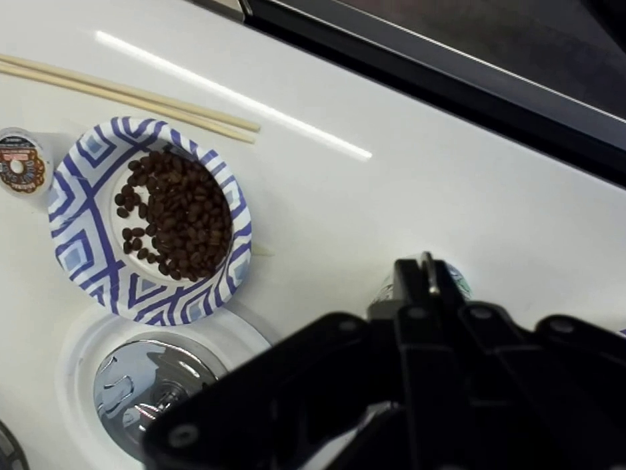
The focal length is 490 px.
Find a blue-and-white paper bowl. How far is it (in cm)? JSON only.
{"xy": [153, 299], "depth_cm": 37.4}
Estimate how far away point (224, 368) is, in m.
0.409
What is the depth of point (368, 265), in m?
0.362
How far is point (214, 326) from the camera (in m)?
0.390
